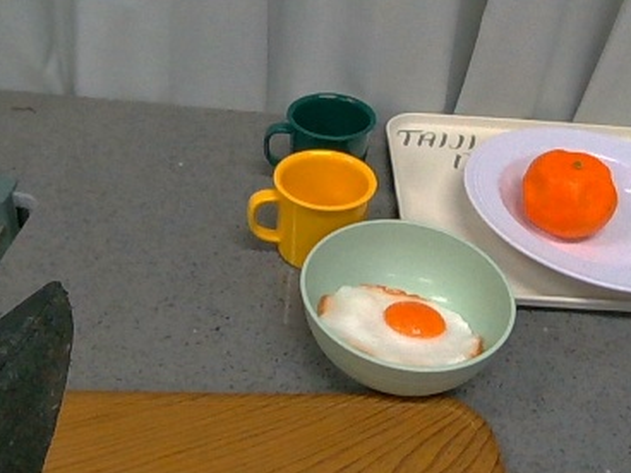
The range from the camera to point column 436, row 233 is 48.9 cm.
Point column 187, row 463 has a depth from the camera of 38.0 cm.
Of point column 64, row 362 and point column 324, row 182, the camera is farther from point column 324, row 182.
Between point column 523, row 103 and point column 98, row 424, the lens is nearest to point column 98, row 424.
The camera is separated from point column 474, row 239 by 57.6 cm.
